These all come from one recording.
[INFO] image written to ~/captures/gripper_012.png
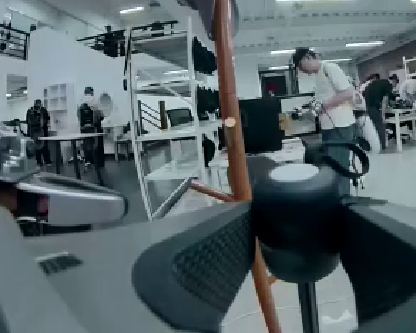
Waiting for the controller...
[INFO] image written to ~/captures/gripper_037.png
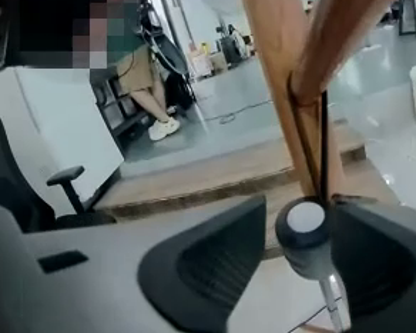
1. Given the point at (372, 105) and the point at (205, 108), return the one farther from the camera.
Farther: the point at (205, 108)
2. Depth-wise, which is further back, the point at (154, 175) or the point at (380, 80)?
The point at (154, 175) is deeper.
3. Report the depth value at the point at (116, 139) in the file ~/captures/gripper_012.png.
Its depth is about 17.4ft.
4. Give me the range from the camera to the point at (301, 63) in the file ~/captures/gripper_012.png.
It's roughly 5.1ft from the lens.
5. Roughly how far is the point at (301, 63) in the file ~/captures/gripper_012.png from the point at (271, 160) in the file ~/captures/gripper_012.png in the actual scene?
Roughly 2.9ft.
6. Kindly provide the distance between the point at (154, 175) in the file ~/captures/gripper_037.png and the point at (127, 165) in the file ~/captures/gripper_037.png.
Estimated: 0.9ft.
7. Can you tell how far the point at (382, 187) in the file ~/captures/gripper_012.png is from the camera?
Around 6.8ft.
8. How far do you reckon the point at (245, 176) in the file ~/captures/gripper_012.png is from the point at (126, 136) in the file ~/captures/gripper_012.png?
About 17.3ft, straight-line.
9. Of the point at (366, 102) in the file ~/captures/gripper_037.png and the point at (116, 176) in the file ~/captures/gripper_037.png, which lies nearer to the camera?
I'd say the point at (366, 102) in the file ~/captures/gripper_037.png.
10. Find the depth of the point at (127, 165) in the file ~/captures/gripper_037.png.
Its depth is about 5.9ft.
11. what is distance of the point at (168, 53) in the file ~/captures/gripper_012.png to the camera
That's 7.6ft.
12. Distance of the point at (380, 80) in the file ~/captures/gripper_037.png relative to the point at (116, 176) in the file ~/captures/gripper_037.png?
approx 7.2ft
